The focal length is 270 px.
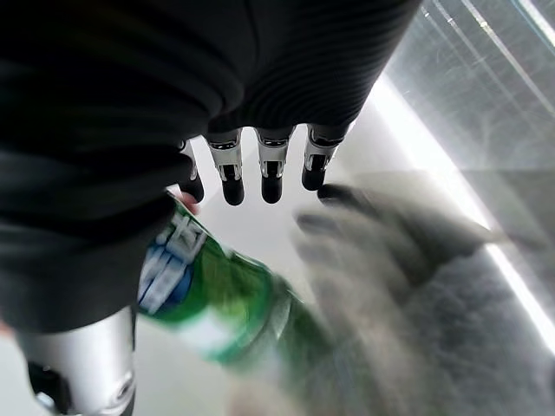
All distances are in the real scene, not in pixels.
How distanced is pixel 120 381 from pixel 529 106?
0.813 feet

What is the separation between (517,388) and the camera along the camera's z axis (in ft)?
0.443

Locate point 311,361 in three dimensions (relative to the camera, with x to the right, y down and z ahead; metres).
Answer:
(0.028, 0.083, 0.163)

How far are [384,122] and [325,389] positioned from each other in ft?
0.601

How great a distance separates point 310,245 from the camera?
196 mm

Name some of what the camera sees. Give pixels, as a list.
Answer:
- green can (226,305)

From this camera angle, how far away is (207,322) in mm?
113

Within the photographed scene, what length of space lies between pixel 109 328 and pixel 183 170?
1.55 inches

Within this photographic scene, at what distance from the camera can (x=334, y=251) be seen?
189 mm

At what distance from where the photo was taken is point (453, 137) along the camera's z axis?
18.3 centimetres

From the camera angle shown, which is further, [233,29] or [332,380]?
[332,380]

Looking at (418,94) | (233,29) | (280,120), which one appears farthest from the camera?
(418,94)

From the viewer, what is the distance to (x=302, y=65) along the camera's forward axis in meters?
0.061

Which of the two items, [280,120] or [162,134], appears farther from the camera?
[280,120]

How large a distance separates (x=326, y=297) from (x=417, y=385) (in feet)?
0.212

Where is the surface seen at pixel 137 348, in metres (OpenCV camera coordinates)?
(-0.097, 0.098, 0.211)

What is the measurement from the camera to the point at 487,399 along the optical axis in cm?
13.6

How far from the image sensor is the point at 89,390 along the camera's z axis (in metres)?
0.061
